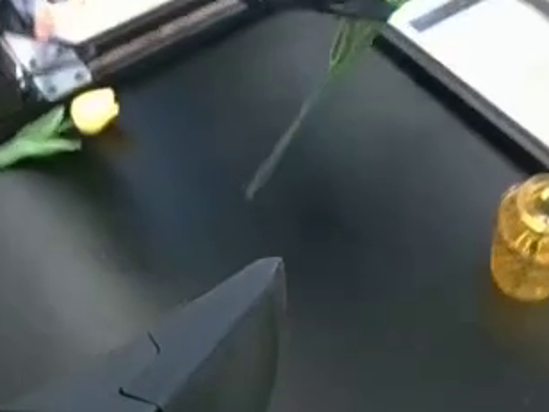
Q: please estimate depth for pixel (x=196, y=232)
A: The distance between the lens and pixel (x=196, y=232) is 558mm.
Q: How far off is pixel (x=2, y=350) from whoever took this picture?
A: The camera sees pixel (x=2, y=350) at a depth of 526mm.
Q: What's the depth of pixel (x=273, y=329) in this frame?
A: In camera coordinates, pixel (x=273, y=329) has a depth of 100mm.
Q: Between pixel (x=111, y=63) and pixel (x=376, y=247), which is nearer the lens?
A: For pixel (x=376, y=247) versus pixel (x=111, y=63), closer to the camera is pixel (x=376, y=247).
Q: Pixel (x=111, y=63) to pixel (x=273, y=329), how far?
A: Going straight from pixel (x=111, y=63) to pixel (x=273, y=329) covers 655mm.
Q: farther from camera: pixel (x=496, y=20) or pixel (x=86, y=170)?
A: Comparing pixel (x=496, y=20) with pixel (x=86, y=170), the object at greater depth is pixel (x=496, y=20).
